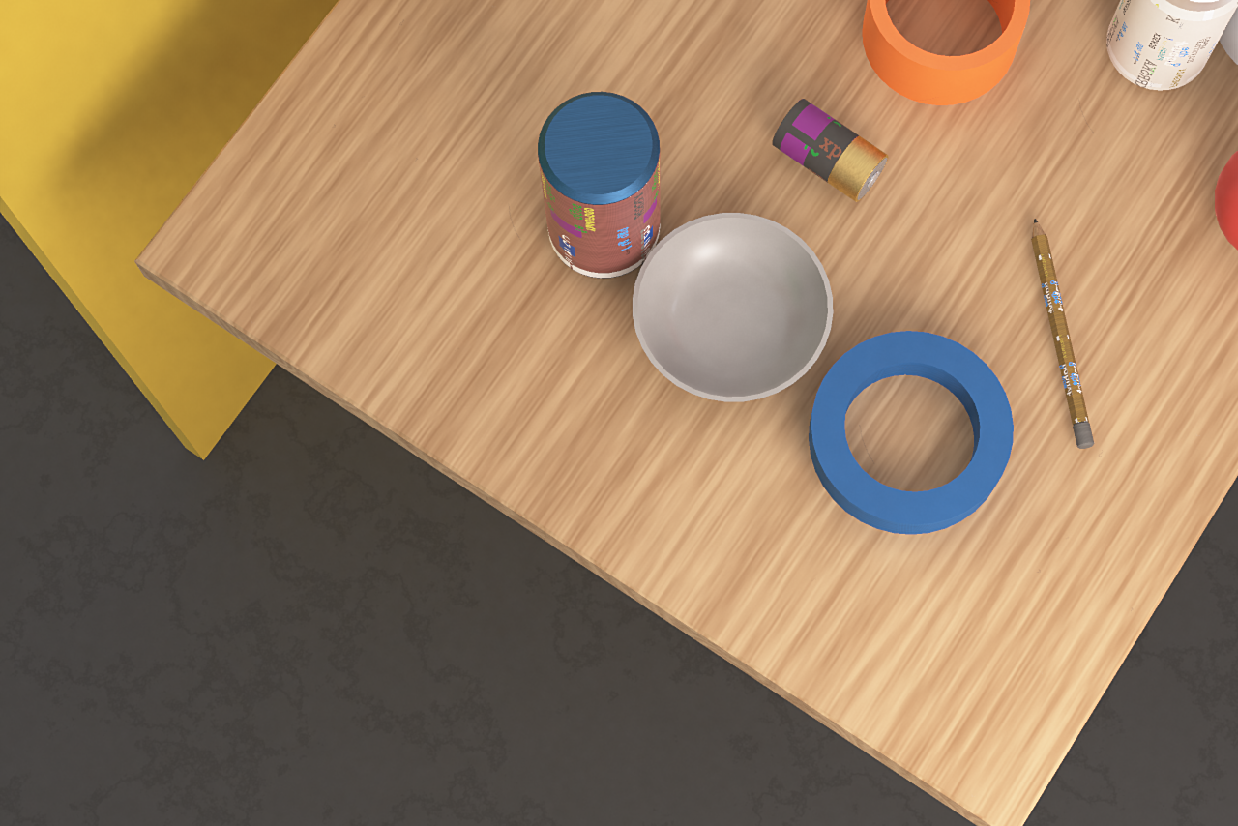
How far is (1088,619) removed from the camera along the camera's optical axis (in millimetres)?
1192

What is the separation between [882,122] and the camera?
1.281m

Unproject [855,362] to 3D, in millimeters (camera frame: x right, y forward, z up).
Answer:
(134, 1212, 29)

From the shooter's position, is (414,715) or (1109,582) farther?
(414,715)

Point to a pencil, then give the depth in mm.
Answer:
[1061,339], 1230 mm

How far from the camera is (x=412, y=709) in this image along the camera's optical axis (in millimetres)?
1803

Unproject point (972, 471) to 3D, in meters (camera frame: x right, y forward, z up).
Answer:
(0.197, 1.193, -0.033)

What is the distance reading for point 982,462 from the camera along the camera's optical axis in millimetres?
1194

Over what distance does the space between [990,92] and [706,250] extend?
0.664ft

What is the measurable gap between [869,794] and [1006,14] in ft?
2.447

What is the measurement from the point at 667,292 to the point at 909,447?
16.6 cm

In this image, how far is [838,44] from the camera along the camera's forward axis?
1.296 m

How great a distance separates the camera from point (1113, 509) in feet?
3.969

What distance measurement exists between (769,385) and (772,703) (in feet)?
2.098

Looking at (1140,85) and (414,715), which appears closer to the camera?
(1140,85)

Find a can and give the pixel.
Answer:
(601, 183)

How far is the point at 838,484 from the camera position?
46.93 inches

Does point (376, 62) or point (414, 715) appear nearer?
point (376, 62)

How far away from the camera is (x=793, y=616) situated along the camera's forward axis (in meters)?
1.195
